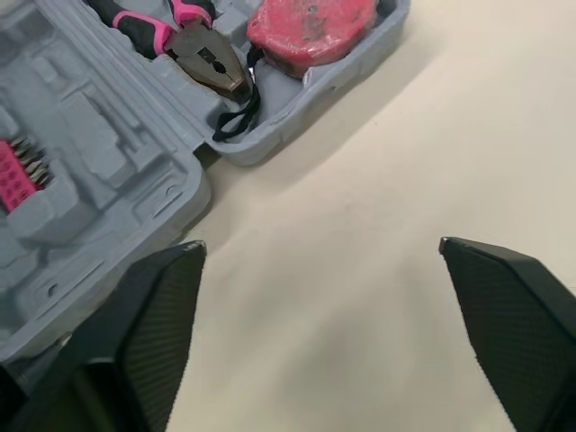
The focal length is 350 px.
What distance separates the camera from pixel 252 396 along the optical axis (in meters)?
0.136

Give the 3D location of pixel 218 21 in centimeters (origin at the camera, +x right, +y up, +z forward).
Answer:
(-4.2, 11.1, 20.0)

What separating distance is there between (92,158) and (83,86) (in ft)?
0.193

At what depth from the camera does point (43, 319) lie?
14.2 centimetres

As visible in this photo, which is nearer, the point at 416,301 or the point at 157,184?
the point at 416,301

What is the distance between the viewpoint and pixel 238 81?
0.174 metres

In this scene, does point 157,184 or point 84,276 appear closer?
point 84,276

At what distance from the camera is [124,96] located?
0.601ft

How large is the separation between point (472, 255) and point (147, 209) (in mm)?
137

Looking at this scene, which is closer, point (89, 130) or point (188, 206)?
point (188, 206)

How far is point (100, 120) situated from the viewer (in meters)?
0.181

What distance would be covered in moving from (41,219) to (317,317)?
0.135 m

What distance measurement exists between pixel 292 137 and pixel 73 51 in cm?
15.3

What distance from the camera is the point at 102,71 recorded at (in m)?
0.194

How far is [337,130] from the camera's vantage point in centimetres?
17.1

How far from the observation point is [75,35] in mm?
209

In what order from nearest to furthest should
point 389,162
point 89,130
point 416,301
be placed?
point 416,301
point 389,162
point 89,130

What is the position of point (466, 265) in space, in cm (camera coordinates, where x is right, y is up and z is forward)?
(4.4, -1.2, 8.8)

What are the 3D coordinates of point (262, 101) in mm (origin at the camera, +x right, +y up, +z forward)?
(-15, 58, 178)

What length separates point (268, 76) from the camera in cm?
18.8

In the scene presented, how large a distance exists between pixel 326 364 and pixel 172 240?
3.31 inches

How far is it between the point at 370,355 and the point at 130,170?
0.135m

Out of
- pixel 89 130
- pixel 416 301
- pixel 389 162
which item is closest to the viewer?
pixel 416 301
